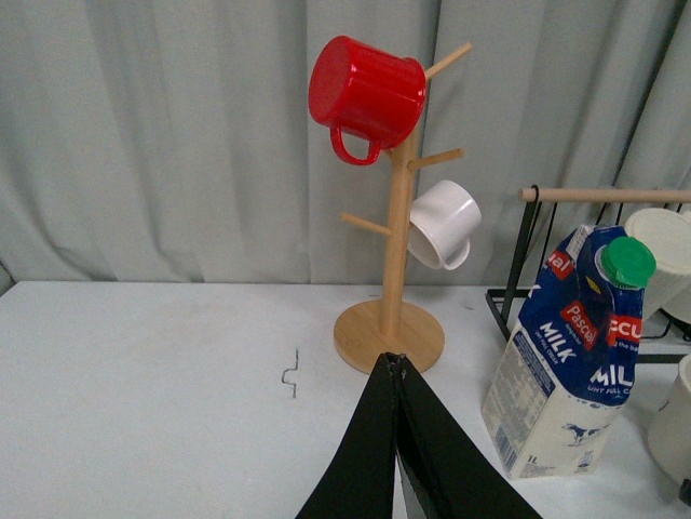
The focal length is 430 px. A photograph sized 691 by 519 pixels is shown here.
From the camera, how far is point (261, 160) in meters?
0.471

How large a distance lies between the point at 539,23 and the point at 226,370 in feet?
1.509

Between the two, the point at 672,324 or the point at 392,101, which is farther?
the point at 672,324

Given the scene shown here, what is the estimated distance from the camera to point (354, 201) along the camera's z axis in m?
0.497

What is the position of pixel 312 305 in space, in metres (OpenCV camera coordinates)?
(-0.043, 0.050, 0.557)

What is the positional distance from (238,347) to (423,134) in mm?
309

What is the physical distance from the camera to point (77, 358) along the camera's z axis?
46.6 cm

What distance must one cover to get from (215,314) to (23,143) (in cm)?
27.6

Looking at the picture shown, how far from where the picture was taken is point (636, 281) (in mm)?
263

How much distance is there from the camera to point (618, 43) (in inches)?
16.31

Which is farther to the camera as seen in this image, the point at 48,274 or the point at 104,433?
the point at 48,274

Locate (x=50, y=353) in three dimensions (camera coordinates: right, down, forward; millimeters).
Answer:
(-327, 96, 472)

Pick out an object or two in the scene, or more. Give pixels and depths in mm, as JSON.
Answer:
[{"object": "milk", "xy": [569, 357], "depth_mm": 304}]

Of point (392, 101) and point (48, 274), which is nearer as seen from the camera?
point (392, 101)

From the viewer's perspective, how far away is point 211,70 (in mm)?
413

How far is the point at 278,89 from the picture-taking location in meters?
0.430

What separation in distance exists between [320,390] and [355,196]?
216mm

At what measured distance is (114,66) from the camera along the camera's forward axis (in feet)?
1.358
